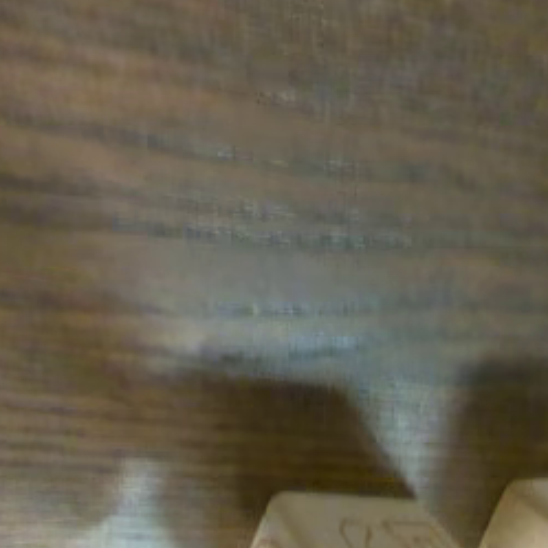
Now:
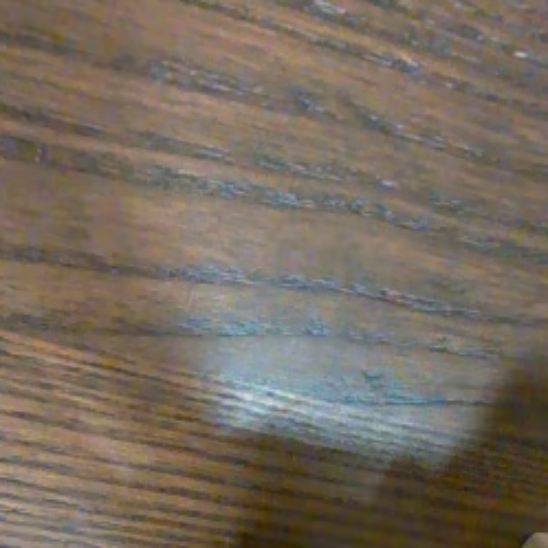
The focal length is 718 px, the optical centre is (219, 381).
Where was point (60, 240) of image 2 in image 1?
[240, 297]
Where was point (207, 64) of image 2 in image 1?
[343, 158]
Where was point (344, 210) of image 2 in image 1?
[437, 246]
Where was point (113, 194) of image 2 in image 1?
[277, 259]
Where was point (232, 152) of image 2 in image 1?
[359, 217]
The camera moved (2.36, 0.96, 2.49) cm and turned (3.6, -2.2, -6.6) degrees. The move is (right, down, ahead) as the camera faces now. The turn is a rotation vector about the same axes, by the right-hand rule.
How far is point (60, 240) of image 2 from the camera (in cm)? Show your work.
In image 1: (240, 297)
Lens distortion: small
Without the rotation = (240, 297) rotated by (-3.6, 2.2, 6.6) degrees = (274, 347)
Disparity in x = 274 - 60 = 214 px
Pixels from centre = 274 - 219 = 55 px
Depth = (focal length × move right - pixels from centre × move ahead) / disparity = (718 × 2.36 - 55 × 2.49) / 214 = (1694.48 - 136.95) / 214 = 1557.53 / 214 = 7.3 cm
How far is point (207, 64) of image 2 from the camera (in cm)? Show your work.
In image 1: (343, 158)
Lens distortion: small
Without the rotation = (343, 158) rotated by (-3.6, 2.2, 6.6) degrees = (391, 222)
Disparity in x = 391 - 207 = 184 px
Pixels from centre = 391 - 219 = 172 px
Depth = (focal length × move right - pixels from centre × move ahead) / disparity = (718 × 2.36 - 172 × 2.49) / 184 = (1694.48 - 428.28) / 184 = 1266.2 / 184 = 6.9 cm
